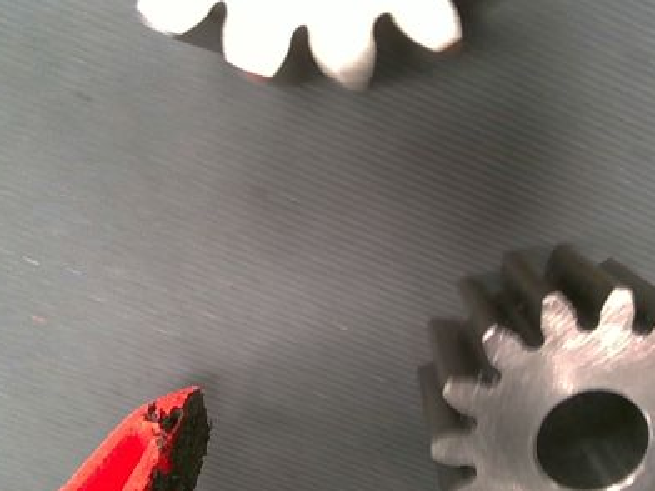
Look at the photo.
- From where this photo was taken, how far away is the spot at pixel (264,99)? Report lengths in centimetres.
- approximately 10.0 cm
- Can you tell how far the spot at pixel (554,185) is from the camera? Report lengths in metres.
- approximately 0.100 m
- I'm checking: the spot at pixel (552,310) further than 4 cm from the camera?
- yep
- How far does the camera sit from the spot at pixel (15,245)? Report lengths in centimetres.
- approximately 10.7 cm
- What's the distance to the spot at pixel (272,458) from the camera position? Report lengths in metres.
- approximately 0.112 m
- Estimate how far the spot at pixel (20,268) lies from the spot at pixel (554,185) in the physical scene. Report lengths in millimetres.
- approximately 85 mm
